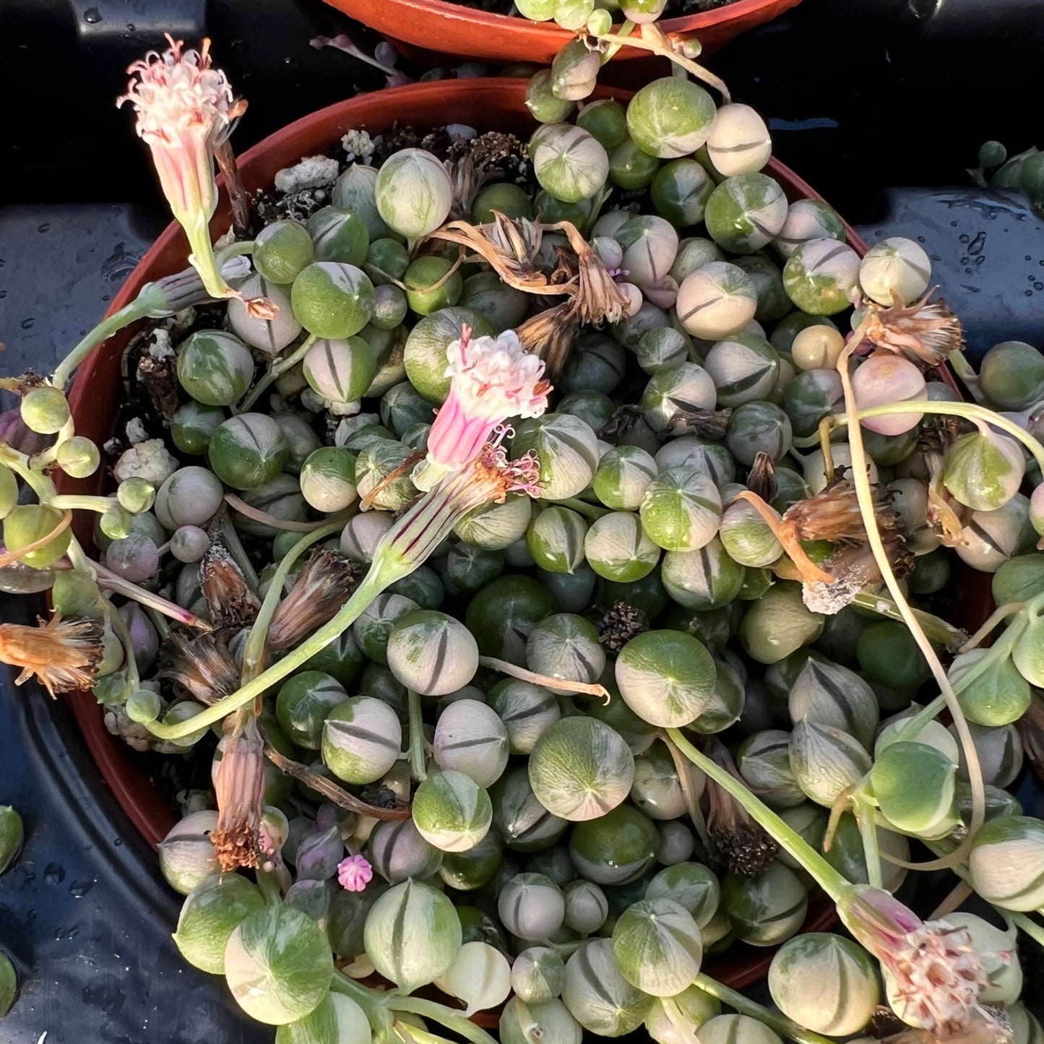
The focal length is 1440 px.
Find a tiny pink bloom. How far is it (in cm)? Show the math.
Location: (481, 401)
Edge pixels: (421, 488), (519, 342)
Size in the image = sqrt((519 - 421)**2 + (488 - 342)**2) = 176 px
Real size ~ 1.9 cm
Distance from the camera = focal length * real size / size in the image = 1440 * 1.9 / 176 = 15.5 cm
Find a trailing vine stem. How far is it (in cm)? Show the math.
Location: (895, 587)
Edge pixels: (853, 332), (966, 854)
Size in the image = sqrt((966 - 853)**2 + (854 - 332)**2) = 534 px
Real size ~ 5.9 cm
Distance from the camera = focal length * real size / size in the image = 1440 * 5.9 / 534 = 15.9 cm
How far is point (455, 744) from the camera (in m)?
0.163
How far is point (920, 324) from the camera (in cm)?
17.0
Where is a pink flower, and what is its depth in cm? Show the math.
Location: (187, 142)
Edge pixels: (168, 35), (216, 297)
Size in the image = sqrt((216 - 168)**2 + (297 - 35)**2) = 266 px
Real size ~ 2.9 cm
Distance from the camera = focal length * real size / size in the image = 1440 * 2.9 / 266 = 15.7 cm
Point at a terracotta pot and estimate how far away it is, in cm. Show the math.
Location: (173, 255)
Edge pixels: (154, 844), (354, 98)
Size in the image = sqrt((354 - 154)**2 + (844 - 98)**2) = 772 px
Real size ~ 9.8 cm
Distance from the camera = focal length * real size / size in the image = 1440 * 9.8 / 772 = 18.3 cm
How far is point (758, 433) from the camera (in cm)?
17.8
